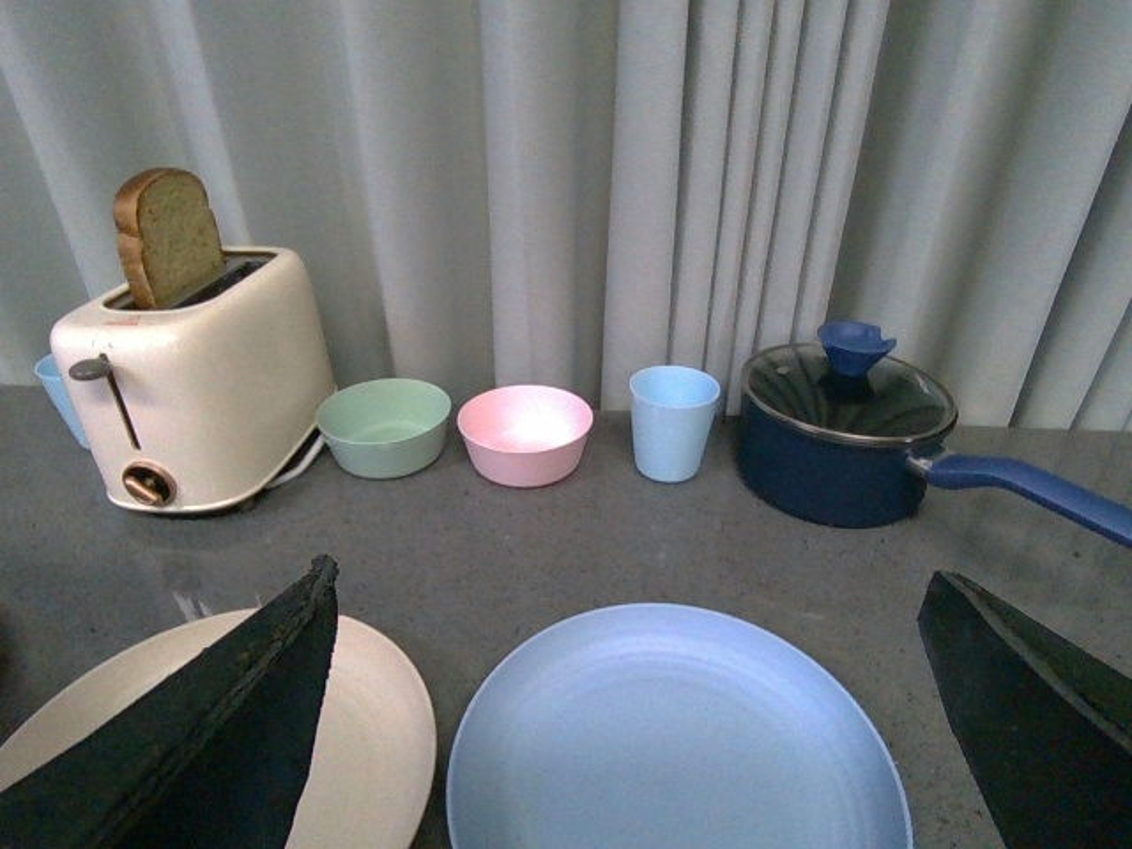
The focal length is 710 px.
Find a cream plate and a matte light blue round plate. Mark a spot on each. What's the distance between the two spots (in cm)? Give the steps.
Cream plate: at (375, 741), depth ≈ 36.9 cm
Matte light blue round plate: at (642, 726), depth ≈ 38.5 cm
Offset in the image plane ≈ 14.2 cm
Depth offset = 38.5 - 36.9 = 1.6 cm
Total distance = √(offset in the image plane² + depth offset²) = √(14.2² + 1.6²) = 14.3 cm
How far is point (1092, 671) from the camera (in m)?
0.077
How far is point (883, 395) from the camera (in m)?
0.546
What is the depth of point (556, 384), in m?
0.688
